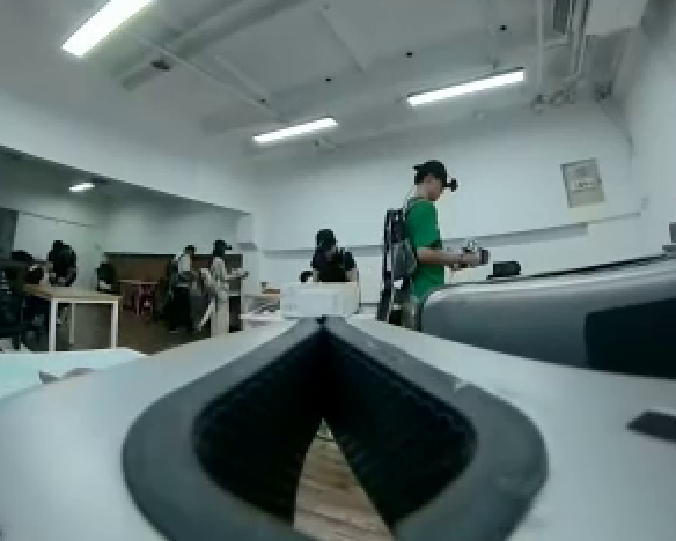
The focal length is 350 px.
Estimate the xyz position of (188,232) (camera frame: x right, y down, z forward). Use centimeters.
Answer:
(-257.0, -56.5, 576.1)

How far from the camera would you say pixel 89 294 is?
3.264 m

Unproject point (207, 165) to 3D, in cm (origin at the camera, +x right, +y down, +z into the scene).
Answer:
(-199.0, -151.8, 488.9)

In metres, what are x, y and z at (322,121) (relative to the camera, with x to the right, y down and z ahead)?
(-0.160, -1.671, 3.686)

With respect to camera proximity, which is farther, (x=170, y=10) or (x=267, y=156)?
(x=267, y=156)

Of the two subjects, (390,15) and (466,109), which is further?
(466,109)

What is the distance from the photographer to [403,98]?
4.021 meters

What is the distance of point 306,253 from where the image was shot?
17.642 feet

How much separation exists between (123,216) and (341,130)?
14.802 ft

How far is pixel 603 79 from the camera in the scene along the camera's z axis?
3.175 meters

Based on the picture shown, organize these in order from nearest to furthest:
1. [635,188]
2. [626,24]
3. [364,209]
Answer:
[626,24] < [635,188] < [364,209]

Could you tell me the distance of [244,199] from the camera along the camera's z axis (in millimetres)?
5649

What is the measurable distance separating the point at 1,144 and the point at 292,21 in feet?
10.546

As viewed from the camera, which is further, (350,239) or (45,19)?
(350,239)

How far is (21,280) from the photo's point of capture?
2.859m

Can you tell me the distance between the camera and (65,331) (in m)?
4.119

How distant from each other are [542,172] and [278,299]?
3.894 meters

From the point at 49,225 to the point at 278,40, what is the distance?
18.052ft

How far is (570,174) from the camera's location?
3764 mm

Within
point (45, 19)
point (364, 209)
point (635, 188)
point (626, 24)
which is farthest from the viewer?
point (364, 209)

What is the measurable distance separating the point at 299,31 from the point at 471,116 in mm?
2563

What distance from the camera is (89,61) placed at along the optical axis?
117.29 inches

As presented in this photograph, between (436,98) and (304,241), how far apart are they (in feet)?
9.756
